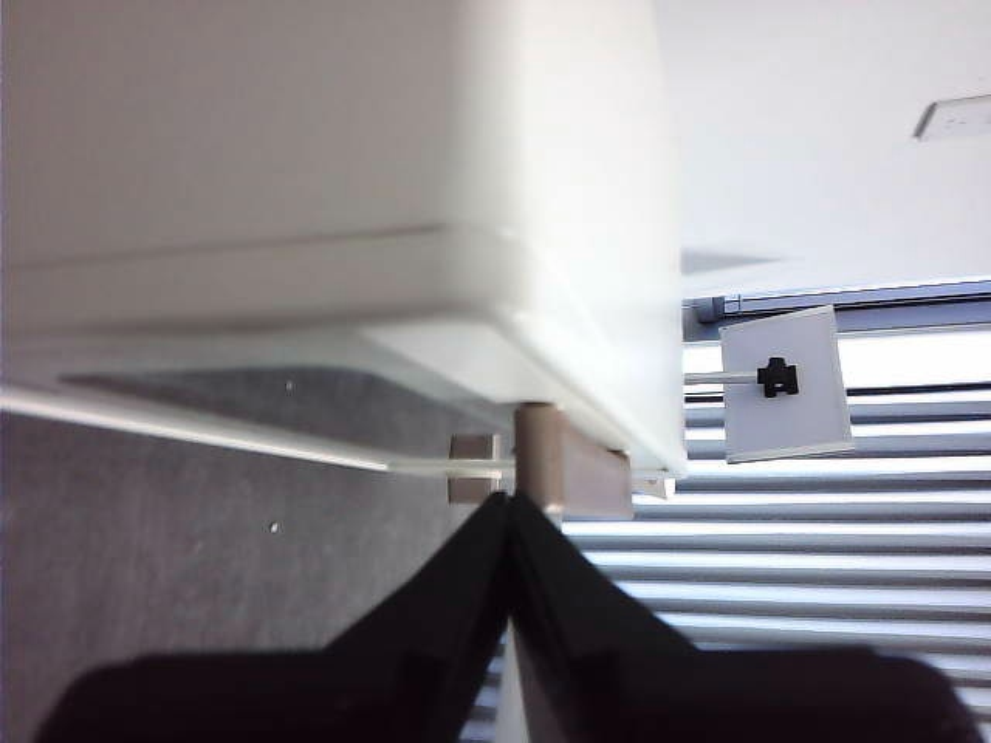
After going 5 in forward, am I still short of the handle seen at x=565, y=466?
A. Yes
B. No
B. No
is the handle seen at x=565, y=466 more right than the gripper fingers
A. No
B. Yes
B. Yes
